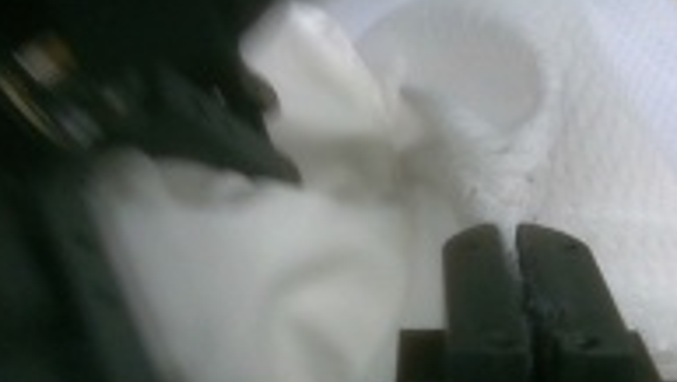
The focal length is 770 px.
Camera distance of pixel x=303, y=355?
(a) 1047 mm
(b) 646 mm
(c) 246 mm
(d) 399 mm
(c)
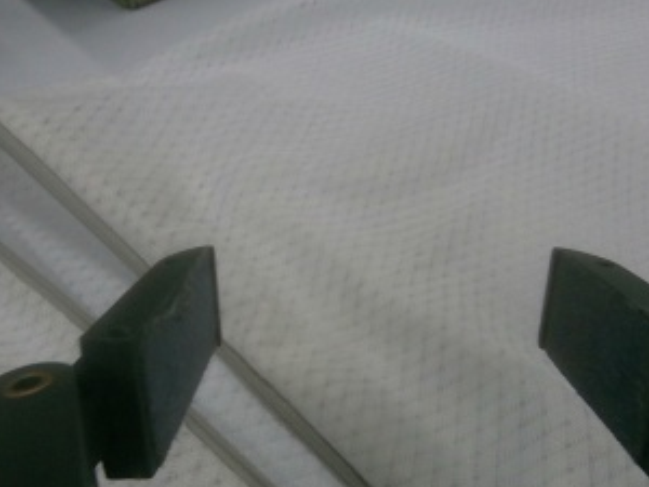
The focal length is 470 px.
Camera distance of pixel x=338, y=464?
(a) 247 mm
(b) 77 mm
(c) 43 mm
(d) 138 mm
(d)
